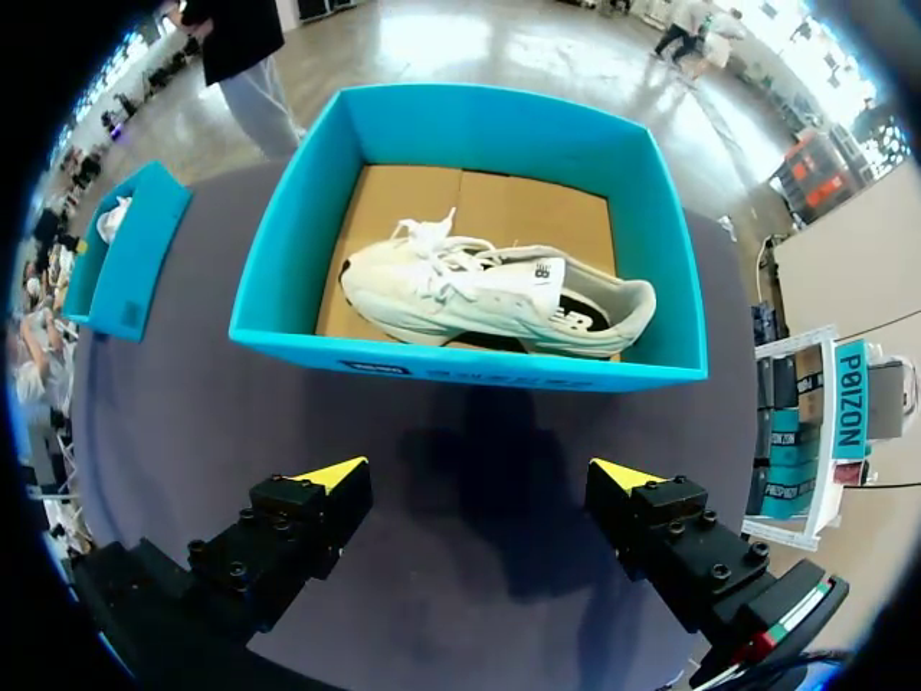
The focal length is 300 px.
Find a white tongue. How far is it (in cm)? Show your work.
Pixel: (536, 279)
Endpoints: (492, 287), (561, 287)
Size in pixels = 561 - 492 = 69 px
True size ~ 5.1 cm
Distance = focal length * true size / size in pixels = 300 * 5.1 / 69 = 22.2 cm
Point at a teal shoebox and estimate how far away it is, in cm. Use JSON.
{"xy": [449, 125], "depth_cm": 28.6}
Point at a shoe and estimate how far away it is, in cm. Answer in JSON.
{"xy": [426, 287], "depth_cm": 23.6}
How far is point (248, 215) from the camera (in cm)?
32.8
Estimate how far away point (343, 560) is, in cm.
26.3
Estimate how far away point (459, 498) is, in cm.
29.3
